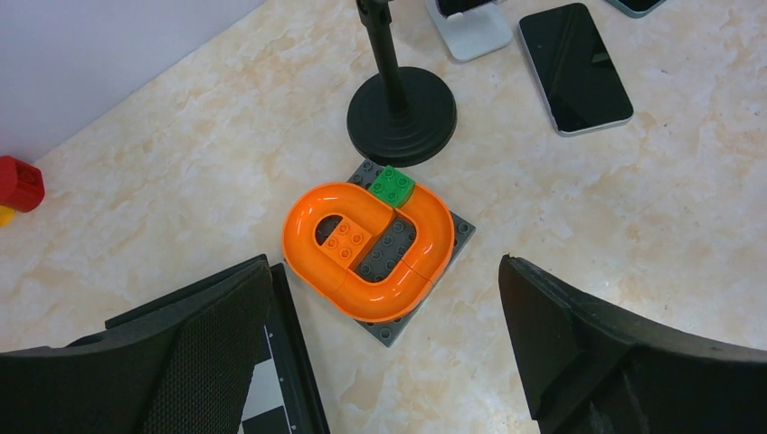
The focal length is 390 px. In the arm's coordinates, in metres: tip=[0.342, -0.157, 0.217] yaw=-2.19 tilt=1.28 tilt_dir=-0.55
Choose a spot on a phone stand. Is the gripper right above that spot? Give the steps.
Phone stand: pixel (475, 31)
Going straight down, the gripper lands at: (437, 331)
Offset right in the picture: about 0.055 m
Offset up in the picture: about 0.307 m
Picture right, in the arm's axes = (cos(yaw), sin(yaw)) = (cos(-2.19), sin(-2.19)) = (-0.580, -0.814)
Picture up, in the arm's axes = (-sin(yaw), cos(yaw)) = (0.814, -0.580)
Move = offset right * picture right + offset up * picture up = 0.055 * (-0.580, -0.814) + 0.307 * (0.814, -0.580) = (0.218, -0.223) m
New position = tip + move = (0.342, -0.157) + (0.218, -0.223) = (0.560, -0.380) m
Distance to move = sqrt(0.218^2 + (-0.223)^2) = 0.312 m
Lined up (within 0.02 m)? 0.312 >= 0.02, so no
